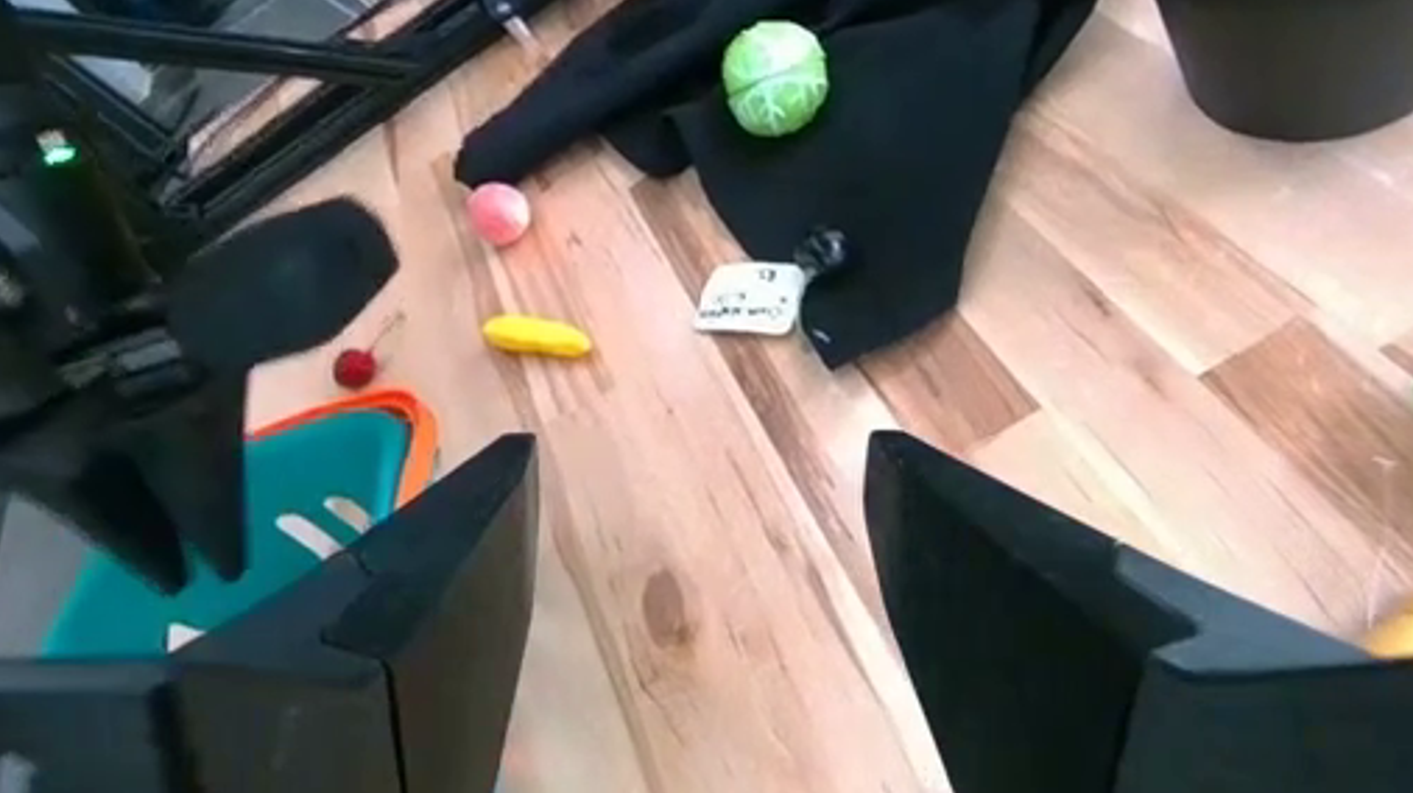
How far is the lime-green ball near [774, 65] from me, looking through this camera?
422 mm
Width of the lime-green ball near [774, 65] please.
48 mm
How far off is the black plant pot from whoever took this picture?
274 mm
